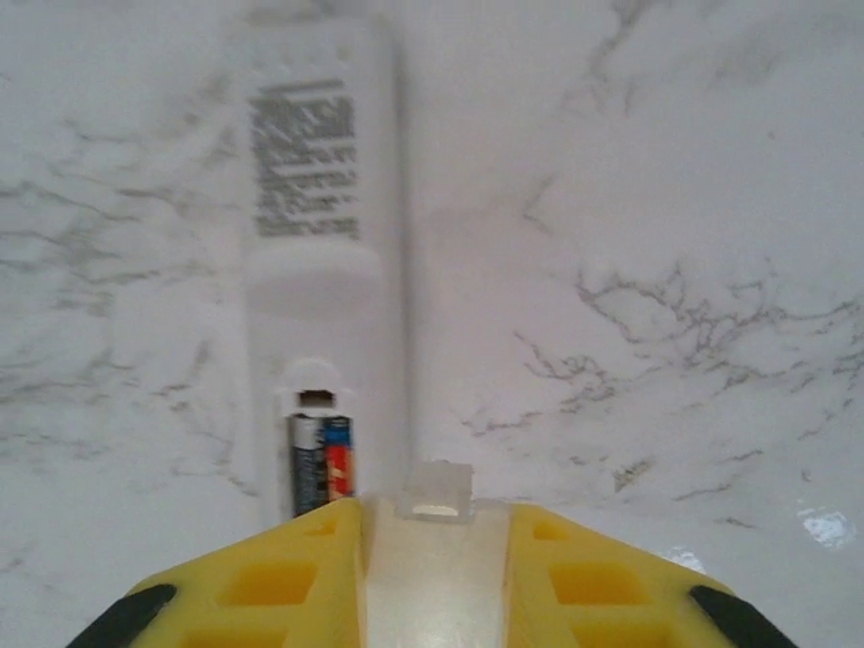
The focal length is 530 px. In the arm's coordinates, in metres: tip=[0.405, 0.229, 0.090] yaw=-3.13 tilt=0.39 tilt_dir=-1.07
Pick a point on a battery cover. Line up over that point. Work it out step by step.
Battery cover: pixel (435, 548)
Spot straight below the gripper: (441, 517)
Offset right in the picture ~ -0.002 m
Offset up in the picture ~ -0.006 m
Picture right, in the arm's axes = (cos(yaw), sin(yaw)) = (cos(-3.13), sin(-3.13)) = (-1.000, -0.012)
Picture up, in the arm's axes = (-sin(yaw), cos(yaw)) = (0.012, -1.000)
Move = offset right * picture right + offset up * picture up = -0.002 * (-1.000, -0.012) + (-0.006) * (0.012, -1.000) = (0.002, 0.006) m
New position = tip + move = (0.405, 0.229) + (0.002, 0.006) = (0.407, 0.235) m
Length of the move = sqrt(0.002**2 + 0.006**2) = 0.006 m
Lined up to begin with (within 0.02 m)? 0.006 < 0.02, so yes
